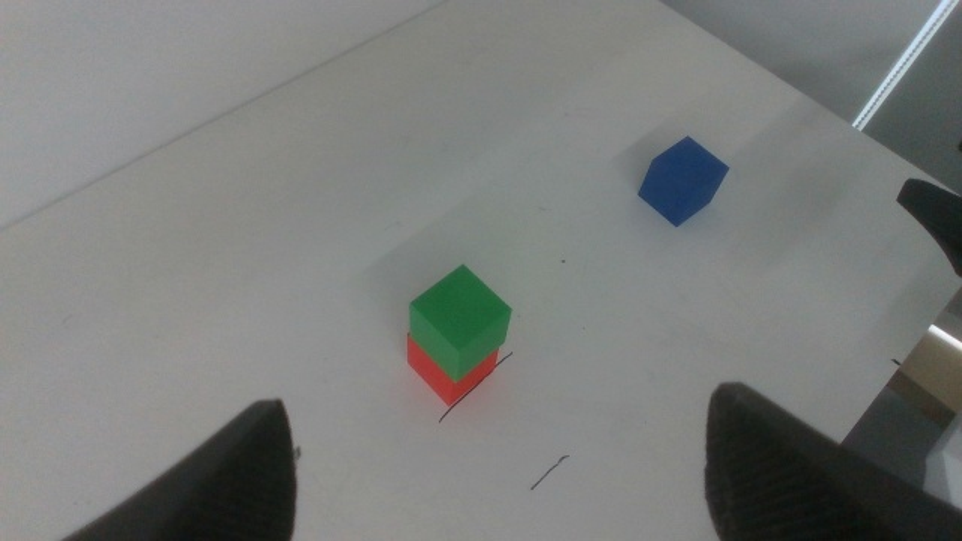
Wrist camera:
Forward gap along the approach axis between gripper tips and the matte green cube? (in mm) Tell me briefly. The matte green cube is 307 mm ahead.
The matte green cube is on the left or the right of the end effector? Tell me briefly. Should be left.
